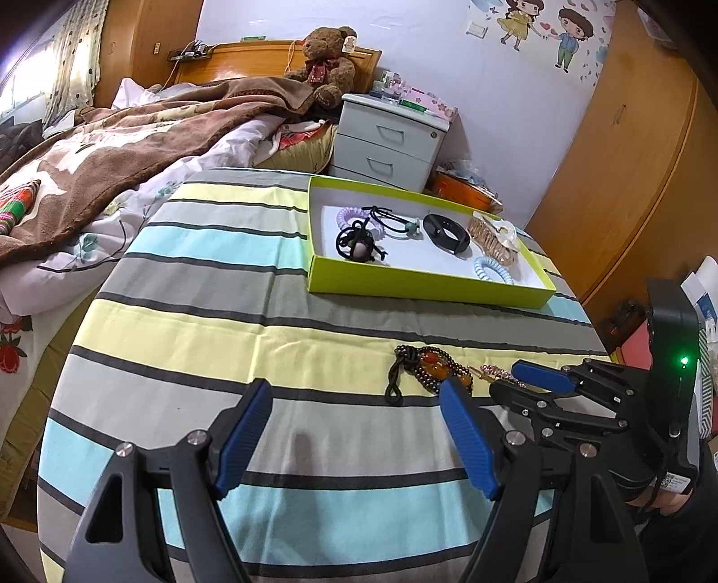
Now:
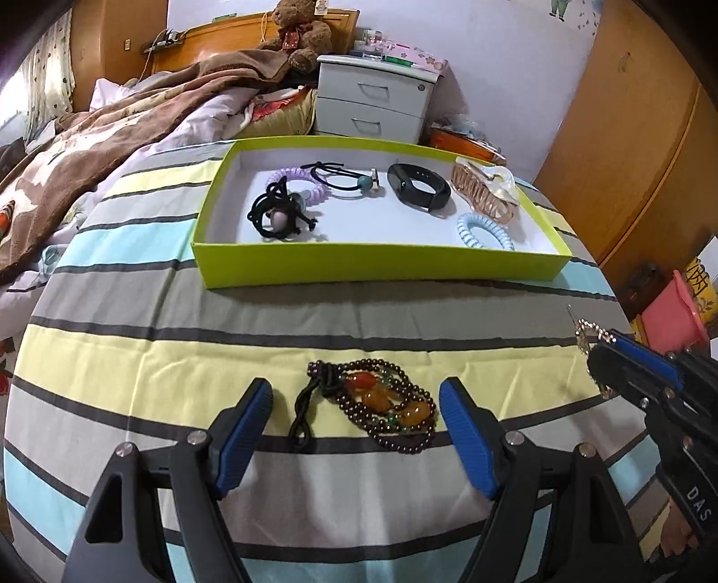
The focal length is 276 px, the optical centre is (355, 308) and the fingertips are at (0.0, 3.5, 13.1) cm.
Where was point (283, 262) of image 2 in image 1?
[375, 279]
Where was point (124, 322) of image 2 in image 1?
[232, 309]
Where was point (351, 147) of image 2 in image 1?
[394, 196]
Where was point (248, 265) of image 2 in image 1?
[346, 278]
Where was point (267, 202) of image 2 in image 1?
[351, 233]
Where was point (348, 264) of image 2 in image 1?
[410, 286]
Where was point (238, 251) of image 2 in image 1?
[344, 266]
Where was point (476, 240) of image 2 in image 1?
[488, 276]
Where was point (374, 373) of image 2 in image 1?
[437, 355]
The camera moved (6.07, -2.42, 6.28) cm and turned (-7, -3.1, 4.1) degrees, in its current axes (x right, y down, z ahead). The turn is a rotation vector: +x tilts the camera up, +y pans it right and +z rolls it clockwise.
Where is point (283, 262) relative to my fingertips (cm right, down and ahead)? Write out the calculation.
Same point in image 1: (375, 279)
Lens distortion: small
With the camera's turn undone = (375, 279) rotated by (7, 3.1, -4.1) degrees = (387, 242)
Parallax in x = 387 - 283 = 104 px
Pixels from centre = 387 - 355 = 32 px
Depth = (focal length · move right - pixels from centre · move ahead) / parallax = (276 · 6.07 - 32 · 6.28) / 104 = (1675.32 - 200.96) / 104 = 1474.36 / 104 = 14.2 cm
Right of the camera = (x - centre x) · depth / focal length = (283 - 355) · 14.2 / 276 = -3.7 cm
Down from the camera = (y - centre y) · depth / focal length = (262 - 308) · 14.2 / 276 = -2.4 cm
From the fingertips = (right, down, depth) - fingertips = (-3.7, -2.4, 14.2) - (0.0, 3.5, 13.1) = (-3.7, -5.9, 1.1) cm
Is that point where the fingertips would close? no
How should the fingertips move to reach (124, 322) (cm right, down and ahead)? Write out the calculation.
Same point in image 1: (232, 309)
Lens distortion: too large to triangulate
Depth by eye ≈ 12.3 cm
Right of the camera ≈ -13.9 cm
Down from the camera ≈ 0.8 cm
From the fingertips = (right, down, depth) - fingertips = (-13.9, 0.8, 12.3) - (0.0, 3.5, 13.1) = (-13.9, -2.7, -0.8) cm
Is that point where the fingertips would close? no
